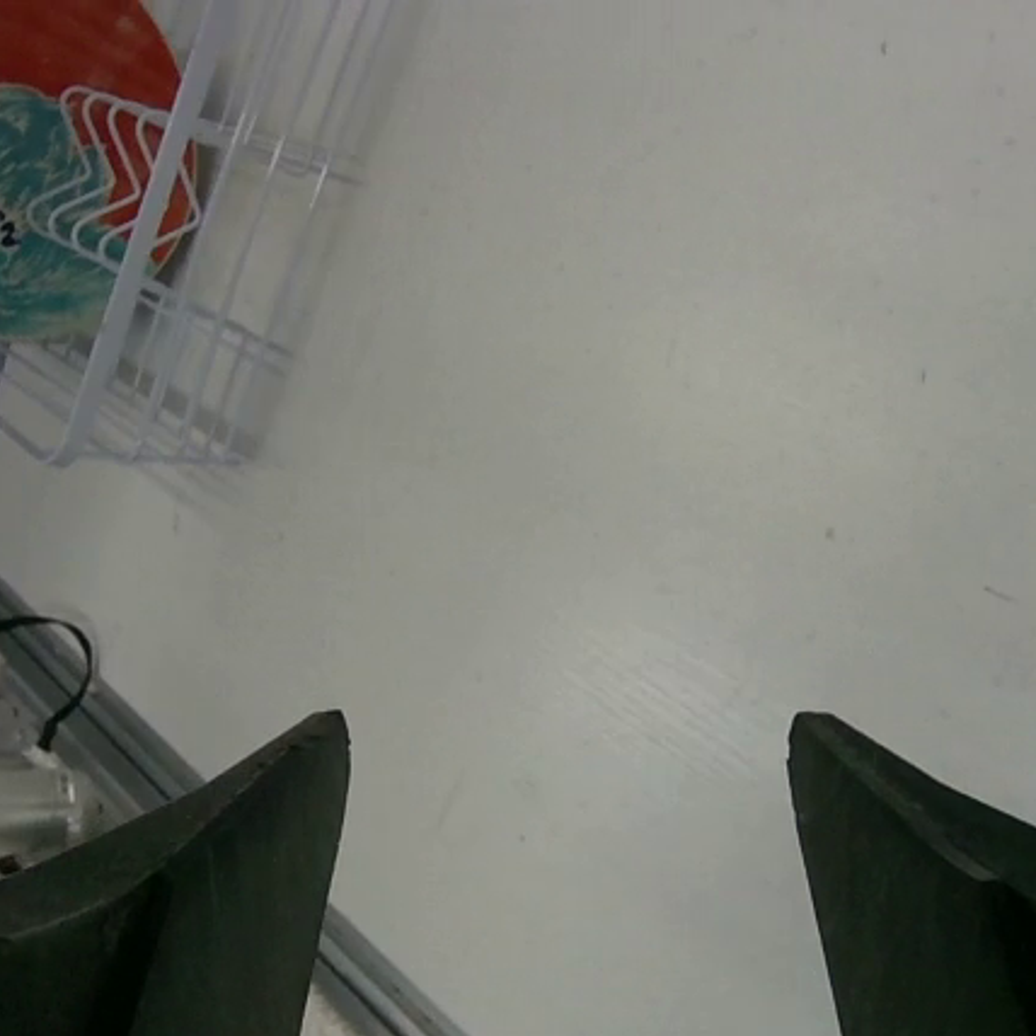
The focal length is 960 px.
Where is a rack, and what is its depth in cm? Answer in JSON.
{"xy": [185, 364], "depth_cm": 57.7}
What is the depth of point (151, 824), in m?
0.100
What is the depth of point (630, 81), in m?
0.417
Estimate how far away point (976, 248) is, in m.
0.331
